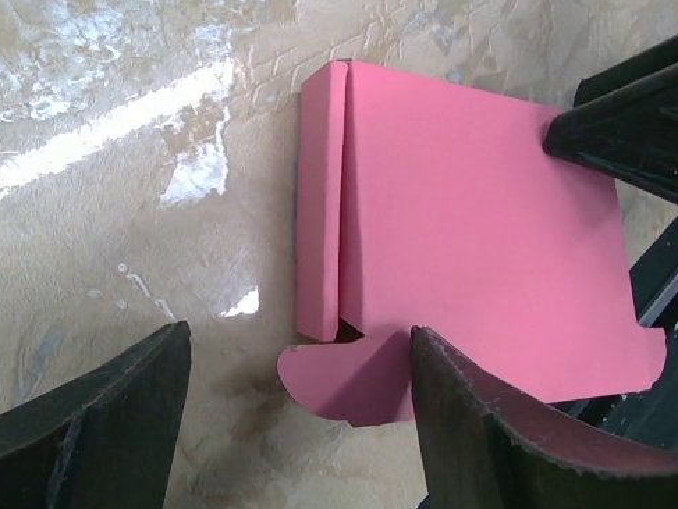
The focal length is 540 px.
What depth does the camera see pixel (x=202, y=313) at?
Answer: 16.0cm
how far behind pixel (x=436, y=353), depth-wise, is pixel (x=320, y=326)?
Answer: 3.5cm
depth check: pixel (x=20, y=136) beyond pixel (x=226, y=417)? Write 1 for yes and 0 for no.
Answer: 0
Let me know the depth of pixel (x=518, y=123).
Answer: 18.6cm
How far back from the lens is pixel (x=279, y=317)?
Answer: 17.3cm
